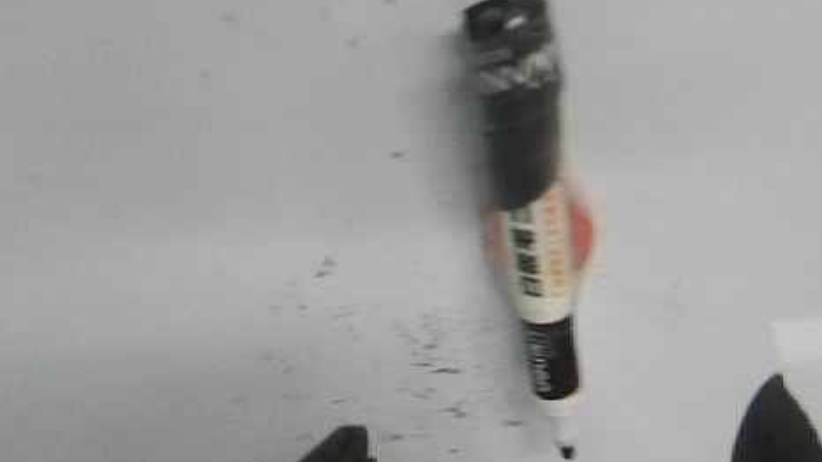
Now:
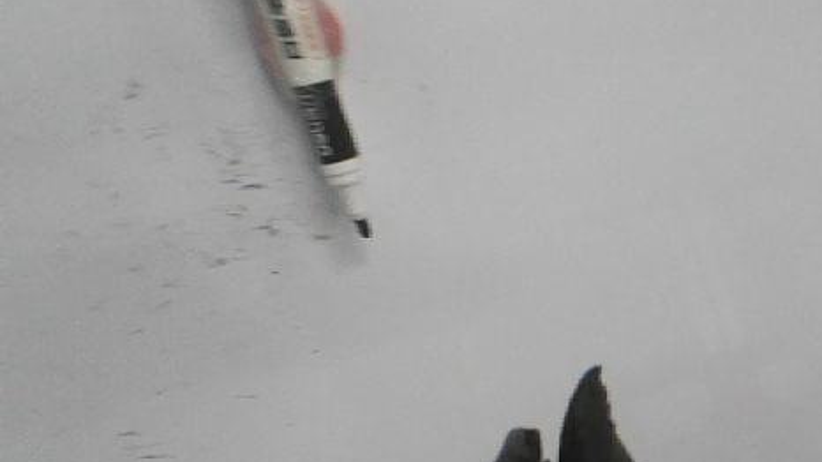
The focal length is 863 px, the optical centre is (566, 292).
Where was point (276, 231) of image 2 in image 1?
[463, 414]
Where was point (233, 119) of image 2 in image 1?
[438, 305]
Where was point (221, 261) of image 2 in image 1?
[398, 437]
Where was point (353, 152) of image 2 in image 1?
[575, 384]
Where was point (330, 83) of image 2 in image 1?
[567, 320]
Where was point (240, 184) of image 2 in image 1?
[433, 367]
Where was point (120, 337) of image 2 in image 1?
out of view
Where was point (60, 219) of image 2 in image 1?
[226, 385]
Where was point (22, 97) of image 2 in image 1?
[192, 265]
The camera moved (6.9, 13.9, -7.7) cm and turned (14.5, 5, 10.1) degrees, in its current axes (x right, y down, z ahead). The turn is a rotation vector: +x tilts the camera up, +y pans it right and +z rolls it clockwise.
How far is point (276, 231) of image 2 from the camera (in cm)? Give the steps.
Same point in image 1: (463, 414)
Lens distortion: small
Without the rotation = (463, 414) rotated by (-14.5, -5, -10.1) degrees = (421, 678)
Disparity in y = 678 - 231 = 447 px
Pixels from centre = 678 - 292 = 386 px
Depth = (focal length · move down - pixels from centre · move ahead) / disparity = (863 · 13.9 - 386 · (-7.7)) / 447 = (11995.7 - (-2972.2)) / 447 = 14967.9 / 447 = 33.5 cm
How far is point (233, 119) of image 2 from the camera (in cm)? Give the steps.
Same point in image 1: (438, 305)
Lens distortion: small
Without the rotation = (438, 305) rotated by (-14.5, -5, -10.1) degrees = (378, 561)
Disparity in y = 561 - 119 = 442 px
Pixels from centre = 561 - 292 = 269 px
Depth = (focal length · move down - pixels from centre · move ahead) / disparity = (863 · 13.9 - 269 · (-7.7)) / 442 = (11995.7 - (-2071.3)) / 442 = 14067 / 442 = 31.8 cm
